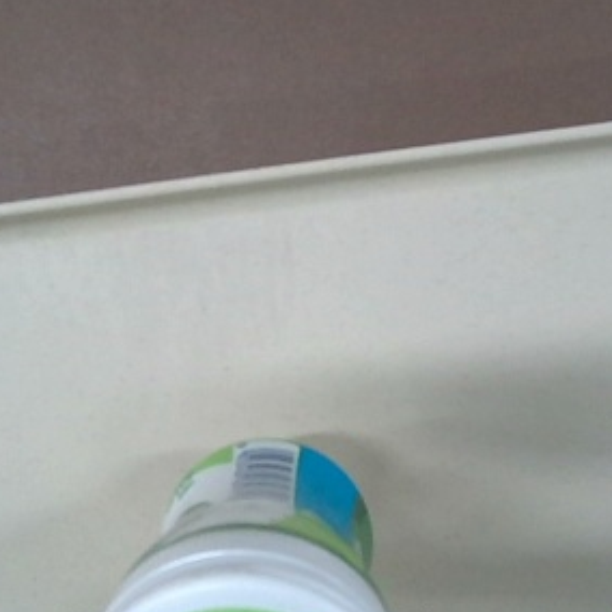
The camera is 9.2 in above the table.
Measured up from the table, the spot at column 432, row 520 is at 0.0 in.
